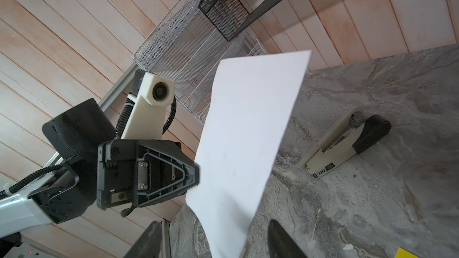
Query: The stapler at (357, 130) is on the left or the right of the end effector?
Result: right
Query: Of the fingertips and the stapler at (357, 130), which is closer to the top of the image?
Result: The stapler at (357, 130).
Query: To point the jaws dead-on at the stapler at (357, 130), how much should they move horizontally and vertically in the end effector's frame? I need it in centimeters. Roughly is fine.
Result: Right by 26 cm and down by 6 cm.
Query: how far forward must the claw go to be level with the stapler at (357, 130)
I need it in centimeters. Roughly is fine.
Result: Approximately 21 cm.
